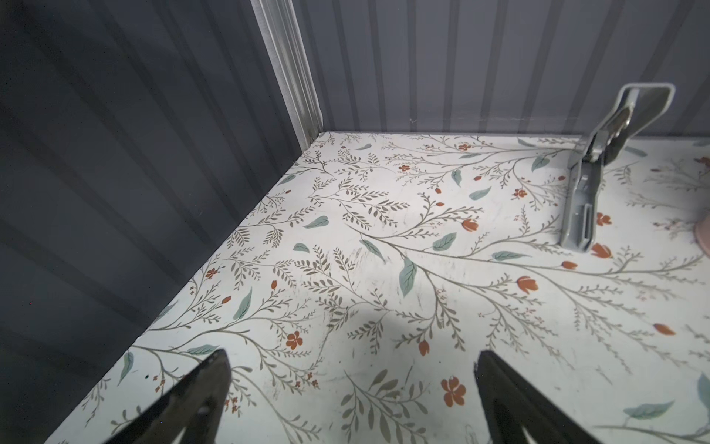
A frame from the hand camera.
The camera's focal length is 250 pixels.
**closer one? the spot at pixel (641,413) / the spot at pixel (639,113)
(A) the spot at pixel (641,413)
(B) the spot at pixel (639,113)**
A

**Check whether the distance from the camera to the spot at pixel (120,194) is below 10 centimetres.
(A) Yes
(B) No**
B

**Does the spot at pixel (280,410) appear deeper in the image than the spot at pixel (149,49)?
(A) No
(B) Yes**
A

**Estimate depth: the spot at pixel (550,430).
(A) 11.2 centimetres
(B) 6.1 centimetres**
B

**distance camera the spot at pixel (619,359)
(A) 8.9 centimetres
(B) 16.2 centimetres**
B

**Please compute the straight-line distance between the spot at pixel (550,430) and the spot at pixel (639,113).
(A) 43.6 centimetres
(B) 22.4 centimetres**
B

